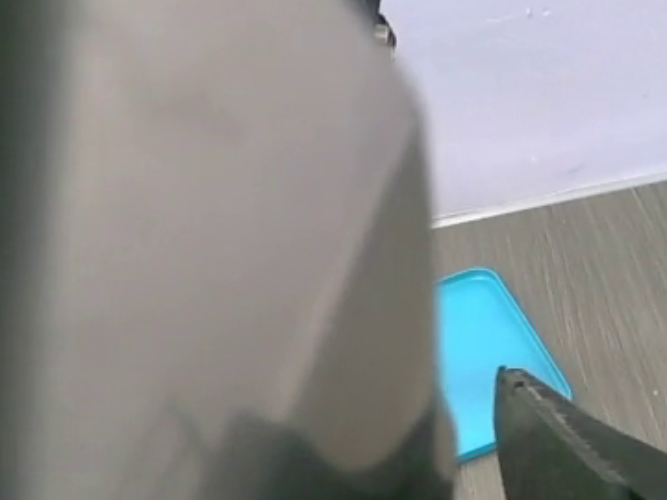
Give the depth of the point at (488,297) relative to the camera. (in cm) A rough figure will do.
Approx. 66 cm
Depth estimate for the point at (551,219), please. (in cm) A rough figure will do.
Approx. 71 cm
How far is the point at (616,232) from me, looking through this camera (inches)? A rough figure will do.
Approx. 26 in
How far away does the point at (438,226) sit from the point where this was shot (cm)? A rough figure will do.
Approx. 75 cm
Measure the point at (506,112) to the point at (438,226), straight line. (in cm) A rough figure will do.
Approx. 13 cm
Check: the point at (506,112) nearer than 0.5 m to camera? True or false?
False
